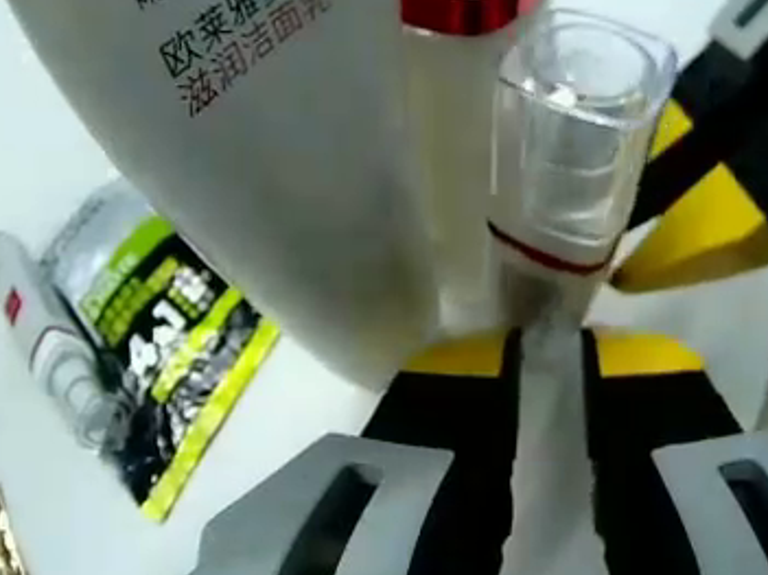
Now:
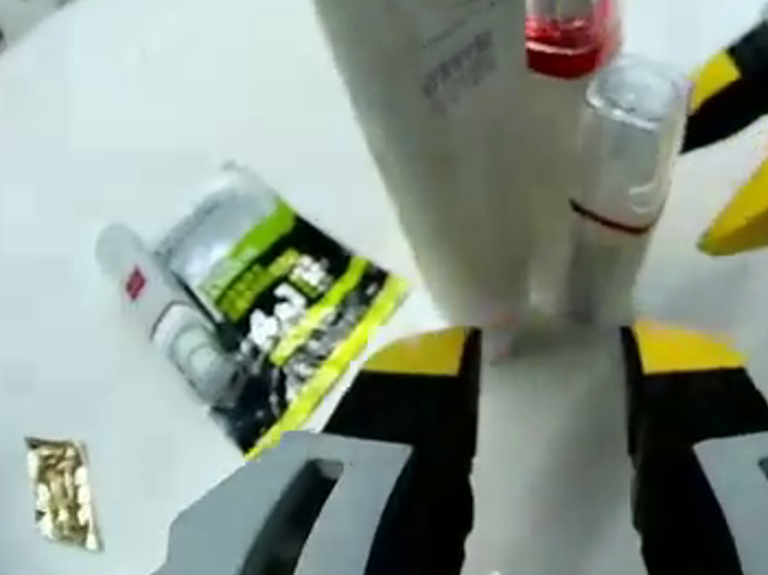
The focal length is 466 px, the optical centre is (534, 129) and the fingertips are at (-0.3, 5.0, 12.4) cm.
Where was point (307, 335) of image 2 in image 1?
[189, 365]
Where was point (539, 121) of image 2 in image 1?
[425, 98]
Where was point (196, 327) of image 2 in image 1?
[74, 357]
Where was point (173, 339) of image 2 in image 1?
[51, 371]
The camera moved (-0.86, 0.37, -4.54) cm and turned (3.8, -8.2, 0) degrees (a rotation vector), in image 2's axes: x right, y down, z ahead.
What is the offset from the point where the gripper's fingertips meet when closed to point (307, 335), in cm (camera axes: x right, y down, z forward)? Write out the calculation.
In image 1: (189, 365)
Lens distortion: too large to triangulate
Depth ~ 17.8 cm
Right of the camera ~ -10.3 cm
Down from the camera ~ 9.3 cm
Offset = (right, down, depth) - fingertips = (-10.3, 9.3, 17.8) - (-0.3, 5.0, 12.4) = (-10.0, 4.3, 5.4) cm
Between the fingers? no
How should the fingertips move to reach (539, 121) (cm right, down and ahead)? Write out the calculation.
In image 1: (425, 98)
Lens distortion: small
With the camera's turn undone = (425, 98) rotated by (-3.8, 8.2, 0) degrees = (494, 129)
Disparity in x = 494 - 539 = -45 px
Pixels from centre = 494 - 534 = -40 px
Depth = (focal length * move right - pixels from centre * move ahead) / disparity = (466 * (-0.86) - (-40) * (-4.54)) / (-45) = (-400.76 - 181.6) / (-45) = -582.36 / (-45) = 12.9 cm
Right of the camera = (x - centre x) * depth / focal length = (539 - 534) * 12.9 / 466 = 0.1 cm
Down from the camera = (y - centre y) * depth / focal length = (121 - 129) * 12.9 / 466 = -0.2 cm
Offset = (right, down, depth) - fingertips = (0.1, -0.2, 12.9) - (-0.3, 5.0, 12.4) = (0.4, -5.2, 0.5) cm
Between the fingers? no
